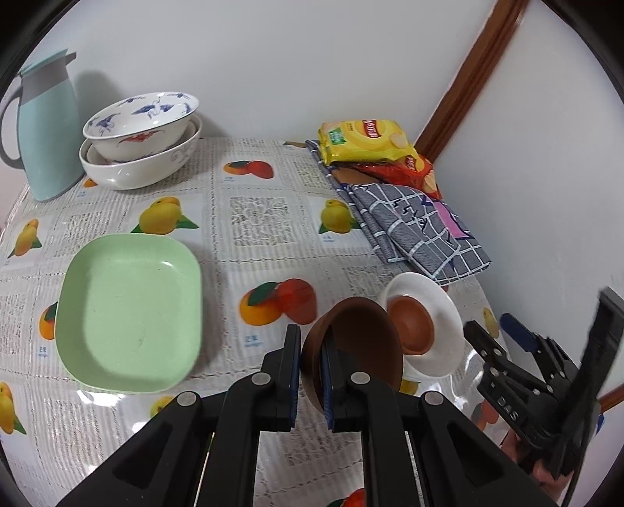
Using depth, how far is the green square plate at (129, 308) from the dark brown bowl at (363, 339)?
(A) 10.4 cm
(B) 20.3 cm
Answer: B
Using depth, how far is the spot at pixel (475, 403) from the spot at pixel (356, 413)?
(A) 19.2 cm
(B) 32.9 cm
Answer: B
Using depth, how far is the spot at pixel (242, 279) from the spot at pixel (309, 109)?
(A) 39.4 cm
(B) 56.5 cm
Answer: A
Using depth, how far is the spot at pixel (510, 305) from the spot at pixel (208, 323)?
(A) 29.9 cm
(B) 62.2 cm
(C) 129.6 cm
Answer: B
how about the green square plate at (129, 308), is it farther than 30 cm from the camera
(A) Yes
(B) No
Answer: B
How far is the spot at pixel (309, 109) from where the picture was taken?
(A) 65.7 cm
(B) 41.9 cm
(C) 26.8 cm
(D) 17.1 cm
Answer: B
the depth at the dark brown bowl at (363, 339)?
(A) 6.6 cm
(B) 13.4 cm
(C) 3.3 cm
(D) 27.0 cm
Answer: B
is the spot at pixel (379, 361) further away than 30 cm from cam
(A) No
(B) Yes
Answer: A
